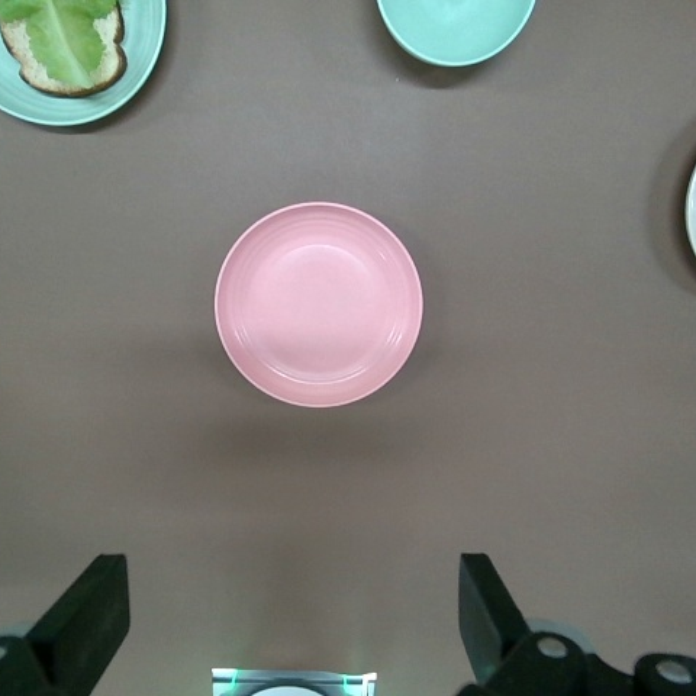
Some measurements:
approach-axis distance from the fingertips to the pink plate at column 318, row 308 - 16 in
